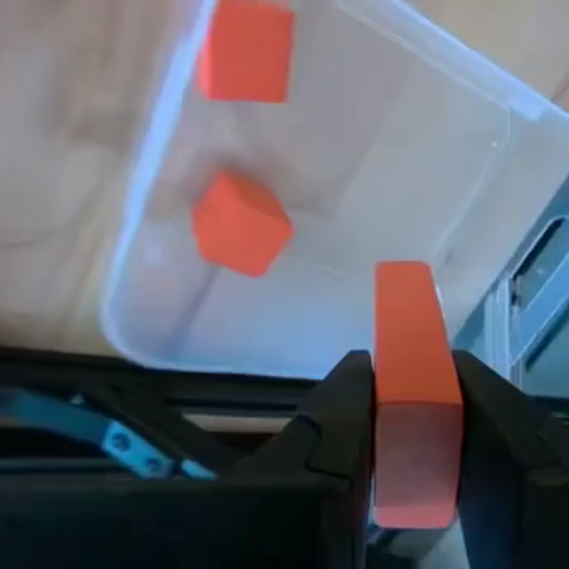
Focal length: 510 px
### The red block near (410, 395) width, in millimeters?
My estimate is 14 millimeters.

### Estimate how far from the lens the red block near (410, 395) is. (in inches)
About 3.2 inches.

